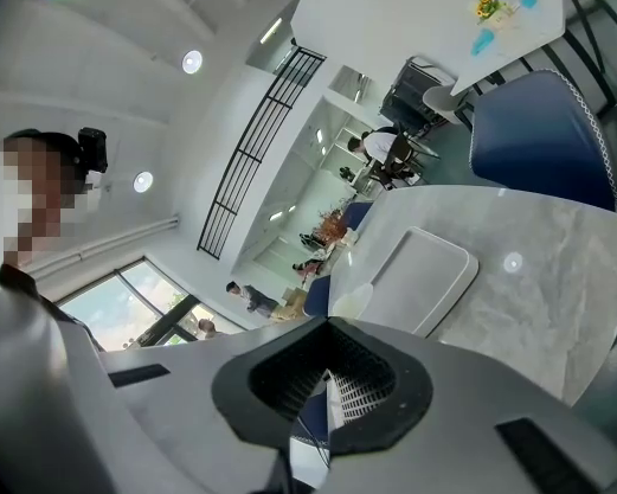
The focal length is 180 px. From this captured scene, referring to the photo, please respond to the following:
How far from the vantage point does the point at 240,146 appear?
384.9cm

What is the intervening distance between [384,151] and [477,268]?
6.960 feet

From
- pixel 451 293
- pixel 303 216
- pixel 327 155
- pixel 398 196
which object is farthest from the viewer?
pixel 303 216

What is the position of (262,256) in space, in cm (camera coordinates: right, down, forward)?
(-158.0, 33.3, 609.6)

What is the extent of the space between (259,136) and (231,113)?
0.997 metres

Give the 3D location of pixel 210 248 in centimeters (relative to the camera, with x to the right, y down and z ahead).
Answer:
(-280.0, 6.9, 484.8)

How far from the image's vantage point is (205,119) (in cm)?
358.0

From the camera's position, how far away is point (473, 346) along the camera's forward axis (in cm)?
17.4

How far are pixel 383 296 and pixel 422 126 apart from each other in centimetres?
349.0

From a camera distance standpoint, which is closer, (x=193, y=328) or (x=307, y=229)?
(x=193, y=328)

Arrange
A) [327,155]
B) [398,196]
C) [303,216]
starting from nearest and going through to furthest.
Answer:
[398,196], [327,155], [303,216]

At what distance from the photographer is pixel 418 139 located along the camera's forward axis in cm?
265.3

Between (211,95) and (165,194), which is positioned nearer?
(211,95)

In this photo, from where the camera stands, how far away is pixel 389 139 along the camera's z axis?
5.874 feet

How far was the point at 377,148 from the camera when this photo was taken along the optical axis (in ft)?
6.234

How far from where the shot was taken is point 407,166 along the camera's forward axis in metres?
1.921

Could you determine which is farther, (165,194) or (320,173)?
(320,173)

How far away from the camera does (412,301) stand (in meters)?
0.334

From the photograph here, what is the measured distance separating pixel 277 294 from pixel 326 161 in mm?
4599

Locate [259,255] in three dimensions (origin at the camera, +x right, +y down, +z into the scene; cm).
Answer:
(-166.6, 29.4, 610.7)

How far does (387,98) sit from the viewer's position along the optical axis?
7.889 ft

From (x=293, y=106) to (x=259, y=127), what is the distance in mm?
926

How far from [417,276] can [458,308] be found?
5.19 inches
